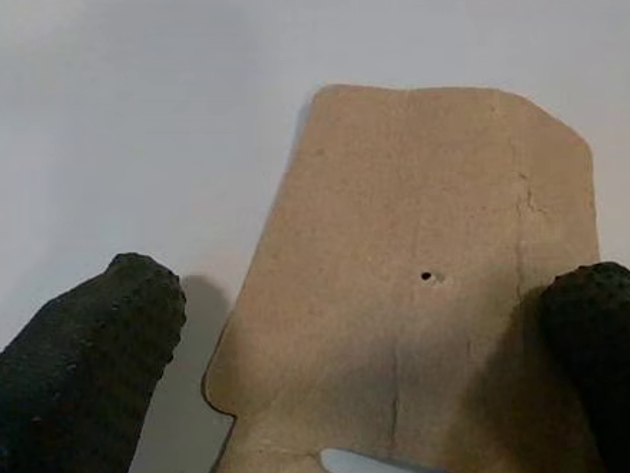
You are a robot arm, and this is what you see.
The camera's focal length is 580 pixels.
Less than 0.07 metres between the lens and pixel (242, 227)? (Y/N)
N.
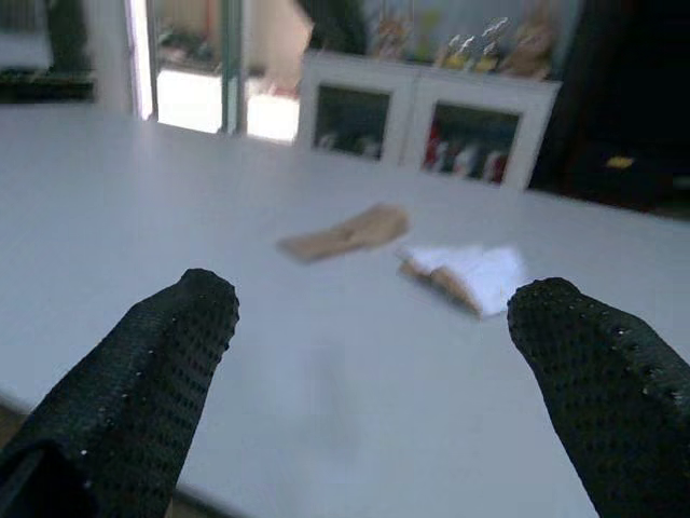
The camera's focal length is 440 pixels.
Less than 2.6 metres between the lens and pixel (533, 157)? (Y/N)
Y.
